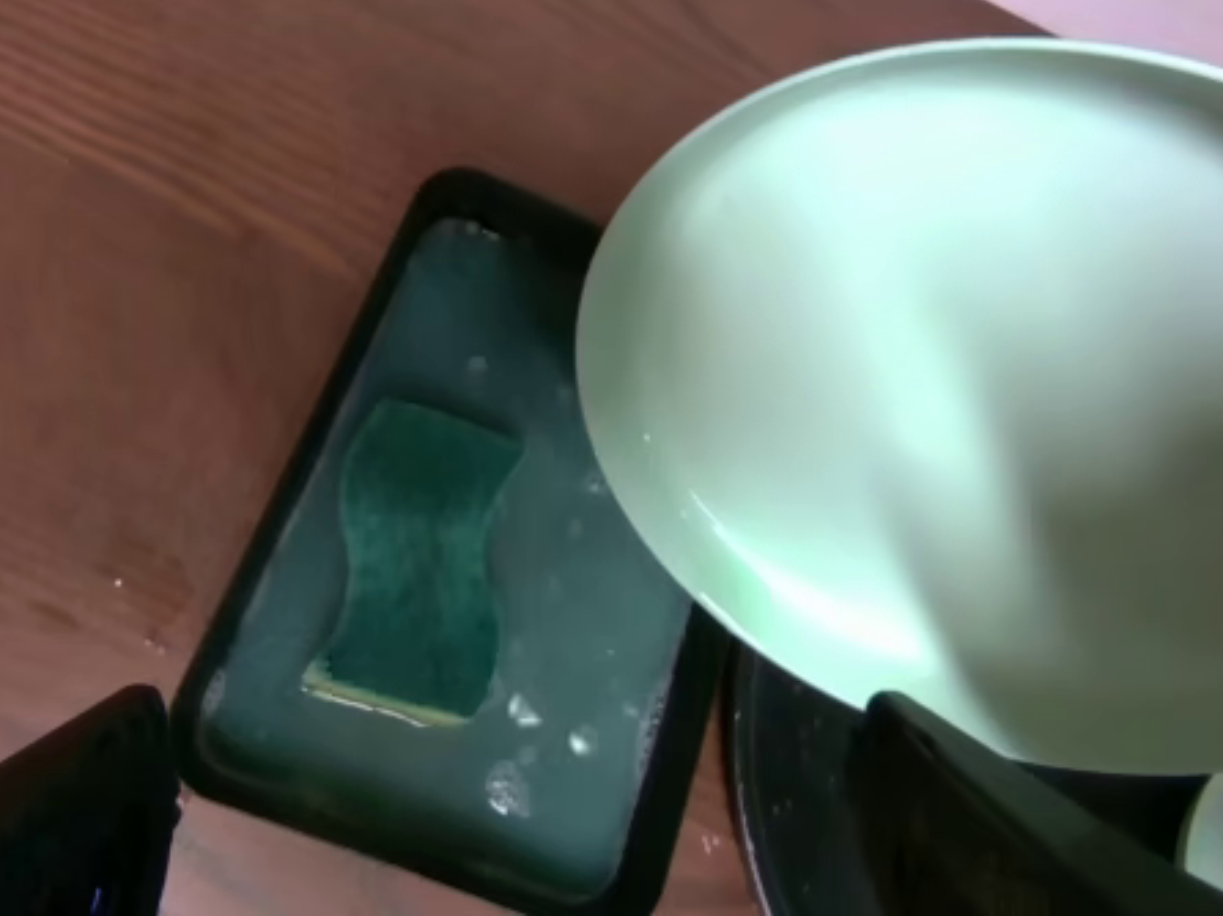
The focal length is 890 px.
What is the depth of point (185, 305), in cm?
38.4
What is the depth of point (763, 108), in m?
0.156
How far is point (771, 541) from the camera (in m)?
0.243
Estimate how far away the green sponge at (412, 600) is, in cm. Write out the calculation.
Real size ~ 11.9 cm
Opposite edges: (391, 711), (448, 415)
Size in pixels = sqrt((448 - 391)**2 + (711 - 415)**2) = 301 px
Depth = focal length * real size / size in pixels = 890 * 11.9 / 301 = 35.2 cm
